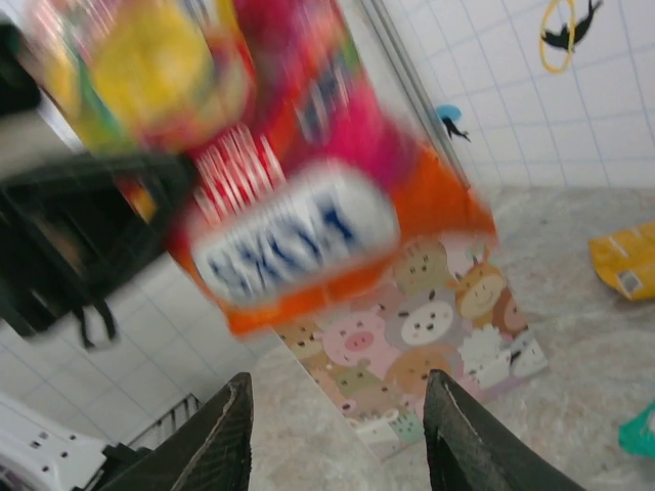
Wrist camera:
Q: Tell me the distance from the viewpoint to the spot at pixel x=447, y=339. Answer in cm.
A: 36.9 centimetres.
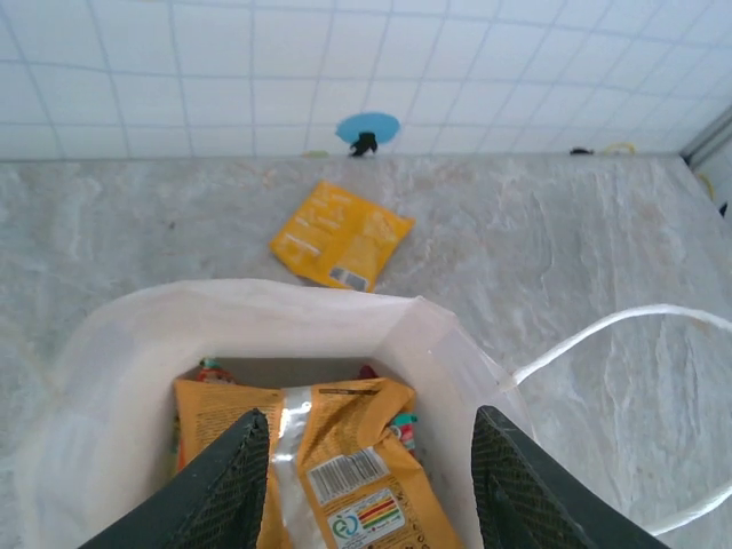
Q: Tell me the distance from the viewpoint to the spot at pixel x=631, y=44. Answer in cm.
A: 58.1 centimetres.
